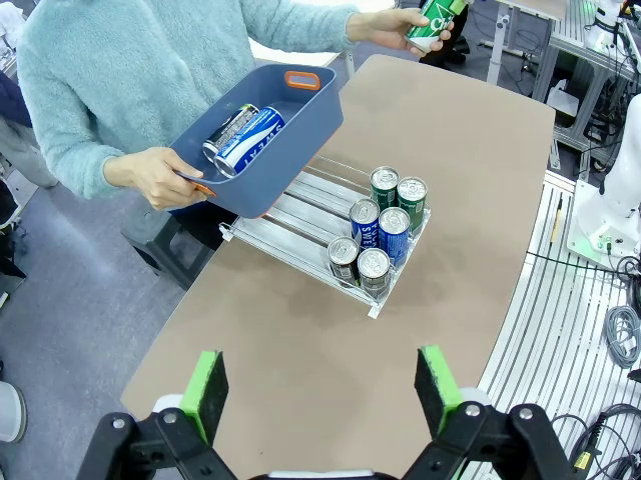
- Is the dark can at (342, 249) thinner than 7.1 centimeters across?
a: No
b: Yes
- b
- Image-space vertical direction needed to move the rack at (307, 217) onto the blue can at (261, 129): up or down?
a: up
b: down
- a
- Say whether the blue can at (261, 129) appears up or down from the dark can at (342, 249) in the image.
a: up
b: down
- a
